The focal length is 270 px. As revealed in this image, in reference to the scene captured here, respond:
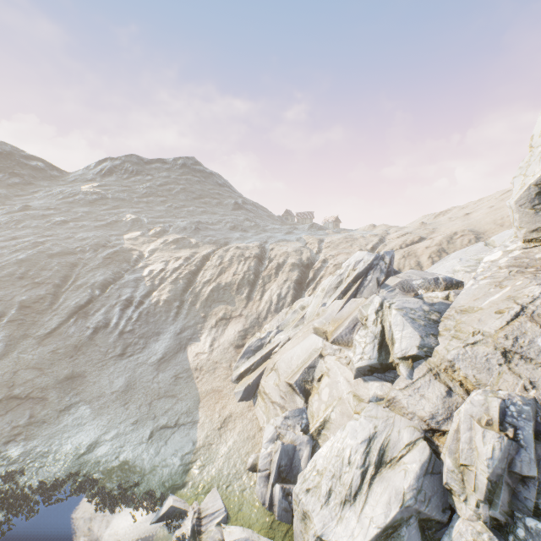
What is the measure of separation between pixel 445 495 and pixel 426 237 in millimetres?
37589

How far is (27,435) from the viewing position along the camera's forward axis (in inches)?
730

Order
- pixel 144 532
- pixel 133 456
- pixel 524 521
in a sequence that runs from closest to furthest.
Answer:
pixel 524 521
pixel 144 532
pixel 133 456

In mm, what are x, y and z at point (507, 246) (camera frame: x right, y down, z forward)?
(14148, -1438, 16141)

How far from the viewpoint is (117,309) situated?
105ft

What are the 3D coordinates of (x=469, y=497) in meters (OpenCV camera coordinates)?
(6.54, 7.45, 8.88)

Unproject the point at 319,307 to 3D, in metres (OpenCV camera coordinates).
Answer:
(4.45, 3.37, 24.78)

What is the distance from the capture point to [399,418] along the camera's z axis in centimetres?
1247

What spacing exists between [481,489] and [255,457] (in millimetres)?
11143

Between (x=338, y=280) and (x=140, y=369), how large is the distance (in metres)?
20.2

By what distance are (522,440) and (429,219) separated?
62.3 metres

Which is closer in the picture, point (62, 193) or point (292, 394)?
point (292, 394)

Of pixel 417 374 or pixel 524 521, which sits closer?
pixel 524 521

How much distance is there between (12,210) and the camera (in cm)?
6031

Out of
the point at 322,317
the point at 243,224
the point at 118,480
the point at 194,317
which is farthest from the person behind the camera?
the point at 243,224

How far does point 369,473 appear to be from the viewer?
10875mm

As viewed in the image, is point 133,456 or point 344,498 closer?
point 344,498

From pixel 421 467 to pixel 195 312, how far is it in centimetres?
2711

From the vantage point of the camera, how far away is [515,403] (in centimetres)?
920

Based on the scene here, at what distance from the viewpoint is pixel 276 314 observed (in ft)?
102

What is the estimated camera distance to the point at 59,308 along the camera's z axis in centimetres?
3184

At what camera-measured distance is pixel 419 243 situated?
37.6 m

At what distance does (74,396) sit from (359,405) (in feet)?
74.6
